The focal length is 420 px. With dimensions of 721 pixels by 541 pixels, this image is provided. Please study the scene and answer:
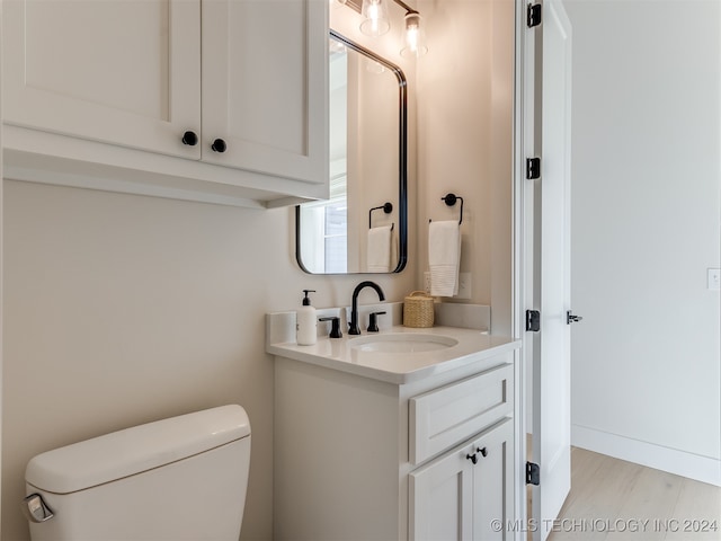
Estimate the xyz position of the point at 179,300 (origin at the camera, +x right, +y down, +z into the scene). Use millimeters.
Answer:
(-513, 85, 1184)

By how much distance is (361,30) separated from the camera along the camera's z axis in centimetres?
168

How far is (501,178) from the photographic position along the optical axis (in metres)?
1.62

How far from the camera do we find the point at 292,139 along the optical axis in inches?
43.3

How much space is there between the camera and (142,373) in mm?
1118

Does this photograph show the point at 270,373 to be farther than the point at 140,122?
Yes

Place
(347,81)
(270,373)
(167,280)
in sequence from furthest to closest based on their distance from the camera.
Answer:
(347,81) → (270,373) → (167,280)

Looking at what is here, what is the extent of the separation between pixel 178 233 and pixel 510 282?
3.88ft

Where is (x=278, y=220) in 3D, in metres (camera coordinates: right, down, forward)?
(-0.28, -0.17, 1.41)

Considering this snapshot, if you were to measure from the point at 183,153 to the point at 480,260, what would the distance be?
1.24 m

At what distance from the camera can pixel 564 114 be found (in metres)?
2.00

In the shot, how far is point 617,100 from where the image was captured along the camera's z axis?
8.02 feet

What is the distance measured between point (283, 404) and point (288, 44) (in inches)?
41.7

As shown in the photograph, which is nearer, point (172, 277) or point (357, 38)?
point (172, 277)

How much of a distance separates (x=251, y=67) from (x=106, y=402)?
3.01 feet

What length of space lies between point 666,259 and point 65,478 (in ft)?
8.94

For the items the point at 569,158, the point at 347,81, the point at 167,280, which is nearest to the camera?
the point at 167,280

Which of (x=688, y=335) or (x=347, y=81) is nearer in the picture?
(x=347, y=81)

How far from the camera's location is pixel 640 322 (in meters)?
2.38

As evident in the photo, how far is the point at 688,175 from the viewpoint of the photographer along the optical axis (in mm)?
2209

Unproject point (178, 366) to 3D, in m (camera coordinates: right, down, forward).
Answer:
(-0.52, 0.27, 1.19)

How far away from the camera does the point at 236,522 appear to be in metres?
1.08

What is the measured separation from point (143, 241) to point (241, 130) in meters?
0.41
